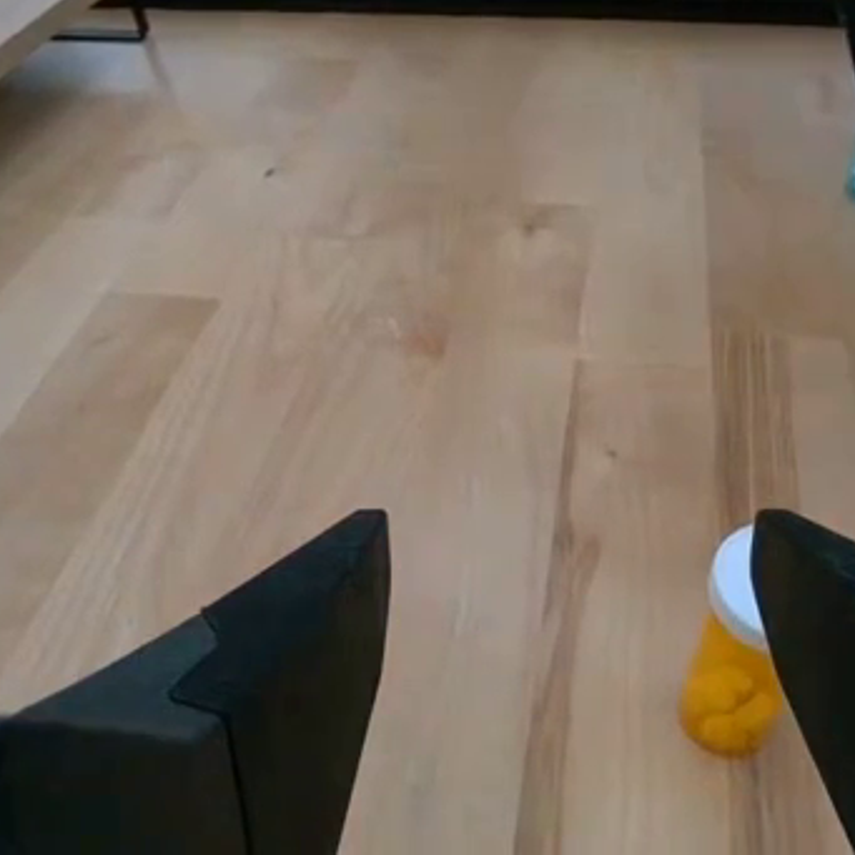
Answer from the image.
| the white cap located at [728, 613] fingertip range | 5.8 centimetres. |
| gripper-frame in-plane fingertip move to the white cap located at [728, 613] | Right by 3.5 centimetres, down by 3.2 centimetres. |
